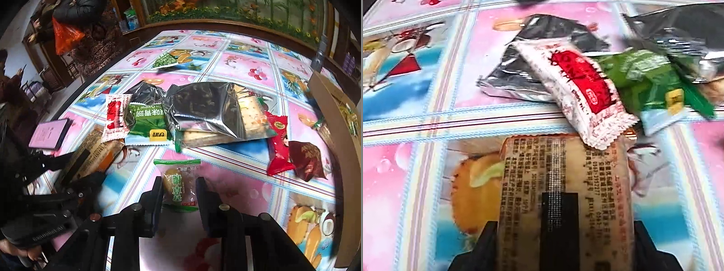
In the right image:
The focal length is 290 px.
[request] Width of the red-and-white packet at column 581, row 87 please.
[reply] 28 millimeters.
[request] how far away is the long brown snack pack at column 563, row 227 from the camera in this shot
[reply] 108 millimeters.
